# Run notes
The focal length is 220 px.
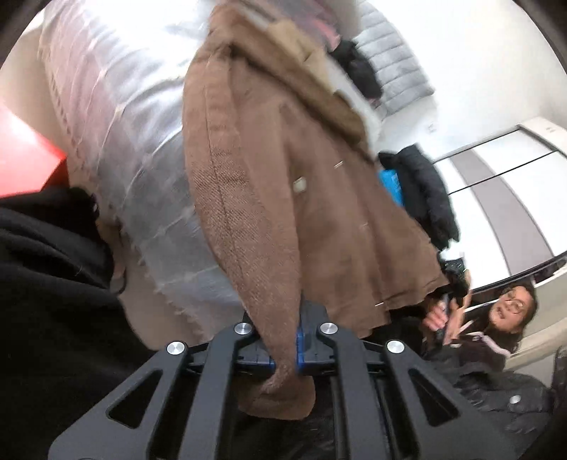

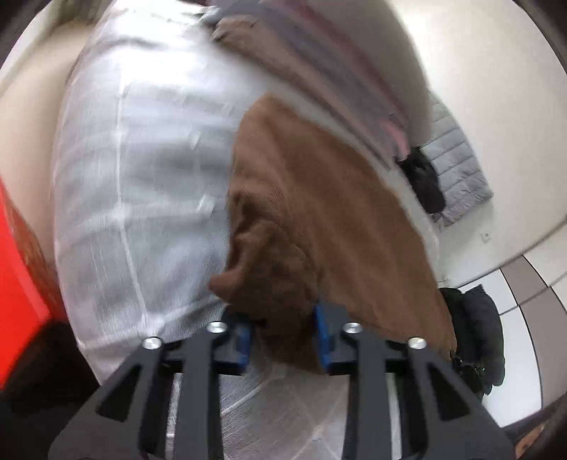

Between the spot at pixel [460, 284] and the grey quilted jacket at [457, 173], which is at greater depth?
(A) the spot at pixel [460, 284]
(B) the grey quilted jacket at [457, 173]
(A)
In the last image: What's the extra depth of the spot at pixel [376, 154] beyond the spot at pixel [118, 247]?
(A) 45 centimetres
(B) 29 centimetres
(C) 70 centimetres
(C)
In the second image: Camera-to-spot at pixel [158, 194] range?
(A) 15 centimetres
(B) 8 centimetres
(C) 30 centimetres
(A)
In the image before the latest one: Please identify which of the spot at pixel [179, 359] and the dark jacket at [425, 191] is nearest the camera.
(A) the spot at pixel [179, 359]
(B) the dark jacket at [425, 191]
(A)
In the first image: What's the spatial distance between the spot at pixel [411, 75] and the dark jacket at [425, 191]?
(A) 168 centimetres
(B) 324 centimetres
(A)
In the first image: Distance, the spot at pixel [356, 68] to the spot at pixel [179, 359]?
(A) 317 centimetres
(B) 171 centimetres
(B)
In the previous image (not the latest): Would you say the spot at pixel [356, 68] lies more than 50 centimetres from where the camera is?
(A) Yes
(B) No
(A)
